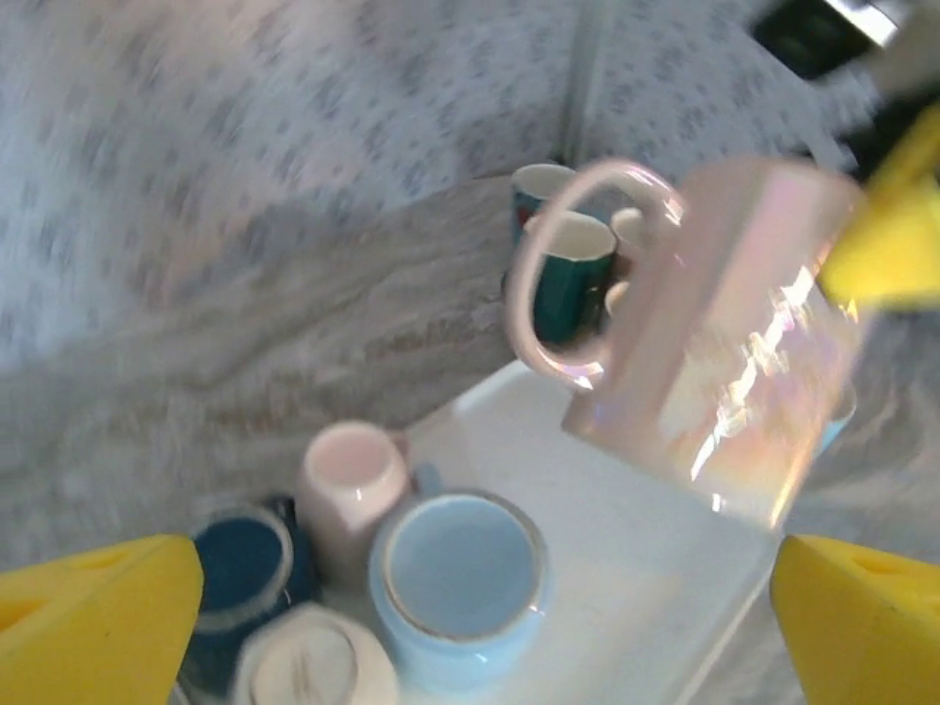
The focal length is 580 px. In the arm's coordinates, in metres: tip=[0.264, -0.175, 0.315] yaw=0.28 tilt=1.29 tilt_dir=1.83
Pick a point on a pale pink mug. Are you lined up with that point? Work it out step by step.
Pale pink mug: pixel (350, 479)
Going straight down, the gripper lands: below the picture
Gap right in the picture ≈ -0.068 m
Gap up in the picture ≈ 0.154 m
Picture right, in the arm's axes = (cos(yaw), sin(yaw)) = (cos(0.28), sin(0.28)) = (0.961, 0.276)
Picture up, in the arm's axes = (-sin(yaw), cos(yaw)) = (-0.276, 0.961)
Move = gap right × picture right + gap up × picture up = -0.068 × (0.961, 0.276) + 0.154 × (-0.276, 0.961) = (-0.108, 0.129) m
New position = tip + move = (0.264, -0.175) + (-0.108, 0.129) = (0.156, -0.046) m
Length of the move = √((-0.108)² + 0.129²) = 0.168 m
Lined up (within 0.02 m)? 0.168 ≥ 0.02, so no
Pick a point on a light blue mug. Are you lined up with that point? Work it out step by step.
Light blue mug: pixel (464, 580)
Going straight down, the gripper lands: below the picture
Gap right in the picture ≈ -0.001 m
Gap up in the picture ≈ 0.105 m
Picture right, in the arm's axes = (cos(yaw), sin(yaw)) = (cos(0.28), sin(0.28)) = (0.961, 0.276)
Picture up, in the arm's axes = (-sin(yaw), cos(yaw)) = (-0.276, 0.961)
Move = gap right × picture right + gap up × picture up = -0.001 × (0.961, 0.276) + 0.105 × (-0.276, 0.961) = (-0.030, 0.101) m
New position = tip + move = (0.264, -0.175) + (-0.030, 0.101) = (0.234, -0.074) m
Length of the move = √((-0.030)² + 0.101²) = 0.105 m
Lined up (within 0.02 m)? 0.105 ≥ 0.02, so no
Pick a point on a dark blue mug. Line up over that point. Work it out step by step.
Dark blue mug: pixel (244, 558)
Going straight down, the gripper lands: below the picture
Gap right in the picture ≈ -0.122 m
Gap up in the picture ≈ 0.112 m
Picture right, in the arm's axes = (cos(yaw), sin(yaw)) = (cos(0.28), sin(0.28)) = (0.961, 0.276)
Picture up, in the arm's axes = (-sin(yaw), cos(yaw)) = (-0.276, 0.961)
Move = gap right × picture right + gap up × picture up = -0.122 × (0.961, 0.276) + 0.112 × (-0.276, 0.961) = (-0.148, 0.074) m
New position = tip + move = (0.264, -0.175) + (-0.148, 0.074) = (0.116, -0.101) m
Length of the move = √((-0.148)² + 0.074²) = 0.165 m
Lined up before the move (within 0.02 m)? 0.165 ≥ 0.02, so no
